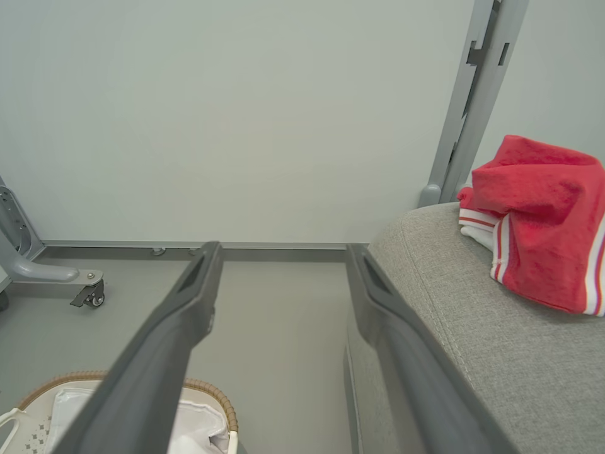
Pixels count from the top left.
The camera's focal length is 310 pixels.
How far from the camera would you say the spot at pixel (329, 313) is? [centimetres] The depth is 67.8 cm.
I'd like the distance from the camera to the spot at pixel (288, 207). [centimetres] I'd say 69.7 cm.
The spot at pixel (338, 64) is it farther from camera than the spot at pixel (109, 317)? Answer yes or no. no
